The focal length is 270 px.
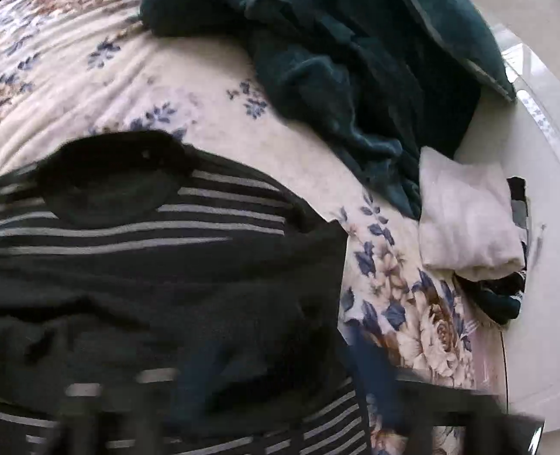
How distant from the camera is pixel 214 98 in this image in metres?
0.323

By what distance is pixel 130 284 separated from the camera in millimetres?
192

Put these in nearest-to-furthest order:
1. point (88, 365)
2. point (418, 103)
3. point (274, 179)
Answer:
point (88, 365) → point (274, 179) → point (418, 103)

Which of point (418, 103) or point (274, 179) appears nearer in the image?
point (274, 179)

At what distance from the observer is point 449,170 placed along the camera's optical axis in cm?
39.7

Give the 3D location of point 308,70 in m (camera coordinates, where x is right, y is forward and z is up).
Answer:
(0.038, 0.318, 0.219)

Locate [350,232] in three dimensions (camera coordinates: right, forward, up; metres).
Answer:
(0.087, 0.318, -0.006)

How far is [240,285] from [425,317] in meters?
0.266

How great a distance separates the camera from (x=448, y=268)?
352mm

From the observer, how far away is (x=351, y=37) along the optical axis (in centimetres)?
32.0

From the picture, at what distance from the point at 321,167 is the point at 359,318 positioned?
7.82 inches

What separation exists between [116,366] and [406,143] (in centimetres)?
48.9

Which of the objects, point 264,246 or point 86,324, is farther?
point 264,246

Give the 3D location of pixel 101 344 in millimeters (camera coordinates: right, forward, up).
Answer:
(-145, 162, -90)

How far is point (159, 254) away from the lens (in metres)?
0.213

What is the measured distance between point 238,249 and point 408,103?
385 millimetres

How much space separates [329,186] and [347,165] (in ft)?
0.189

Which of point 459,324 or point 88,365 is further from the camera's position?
point 459,324

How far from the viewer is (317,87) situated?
1.076 ft

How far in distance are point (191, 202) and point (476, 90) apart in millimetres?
658

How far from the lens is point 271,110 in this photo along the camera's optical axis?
0.354 m

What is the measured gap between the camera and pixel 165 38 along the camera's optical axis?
13.57 inches

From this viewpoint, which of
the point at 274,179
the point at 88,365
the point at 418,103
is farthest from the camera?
the point at 418,103
